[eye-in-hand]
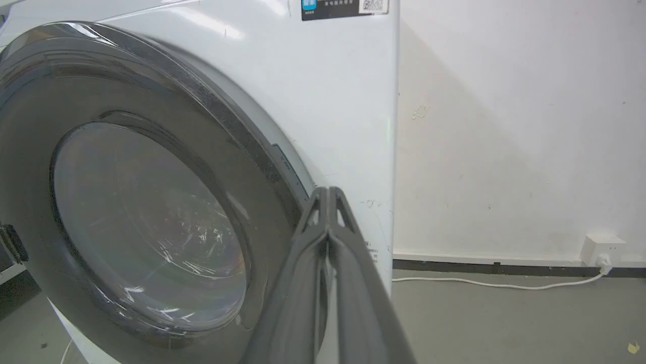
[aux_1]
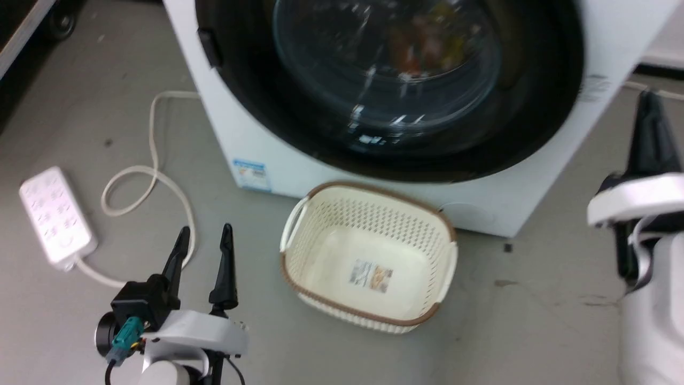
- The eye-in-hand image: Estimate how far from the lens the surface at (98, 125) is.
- 26.7 cm
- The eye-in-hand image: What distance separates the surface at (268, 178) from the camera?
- 19.8 cm
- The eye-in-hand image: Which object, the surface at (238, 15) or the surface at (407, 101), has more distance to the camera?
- The surface at (407, 101)
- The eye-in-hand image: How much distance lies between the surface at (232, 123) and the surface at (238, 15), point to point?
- 9.4 cm
